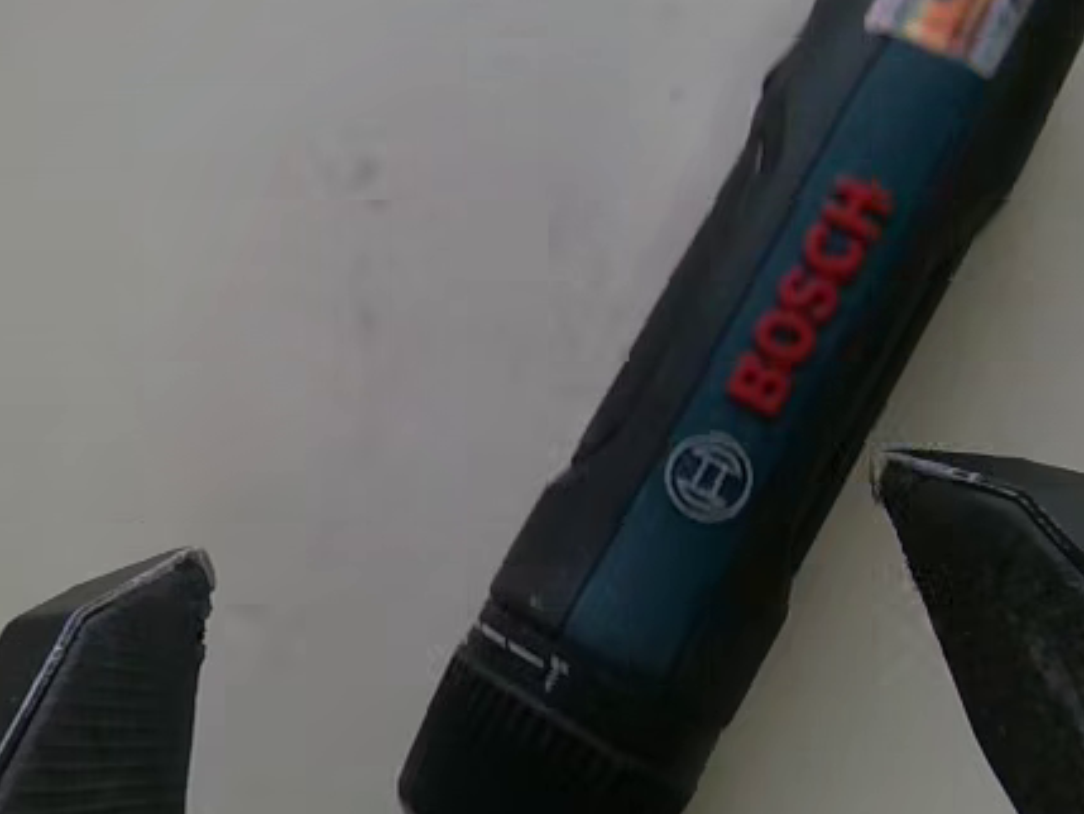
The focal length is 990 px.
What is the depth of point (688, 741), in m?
0.123
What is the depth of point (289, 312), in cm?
16.9
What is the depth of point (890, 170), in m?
0.127
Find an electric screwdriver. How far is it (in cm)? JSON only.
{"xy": [746, 408], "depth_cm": 12.5}
